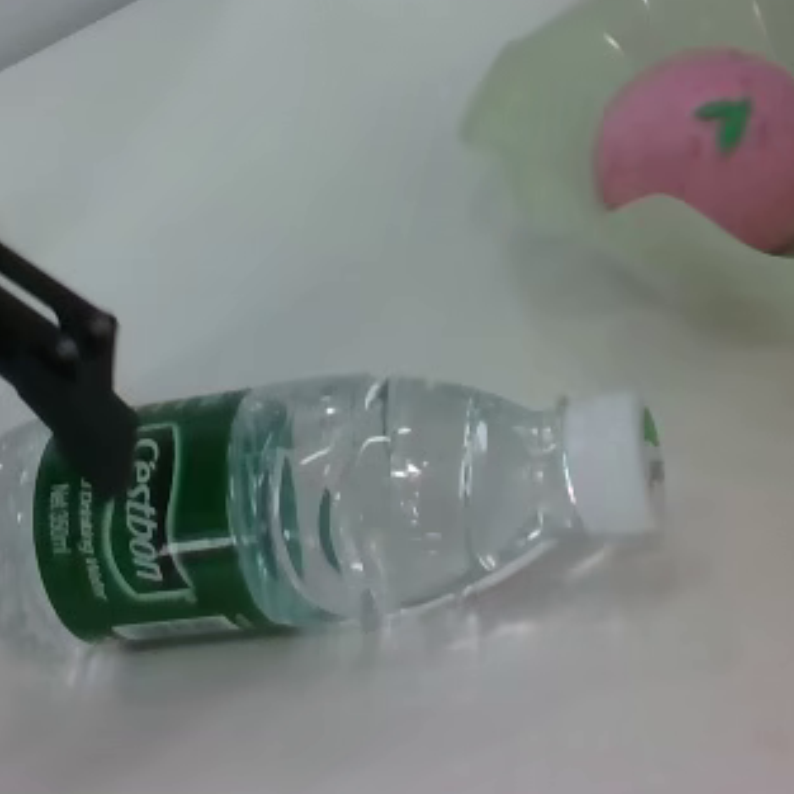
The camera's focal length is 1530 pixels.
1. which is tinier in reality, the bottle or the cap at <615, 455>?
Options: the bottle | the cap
the cap
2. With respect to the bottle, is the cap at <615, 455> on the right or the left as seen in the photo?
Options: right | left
right
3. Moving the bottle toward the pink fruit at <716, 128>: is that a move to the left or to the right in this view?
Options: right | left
right
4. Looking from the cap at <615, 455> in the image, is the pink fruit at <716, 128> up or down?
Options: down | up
up
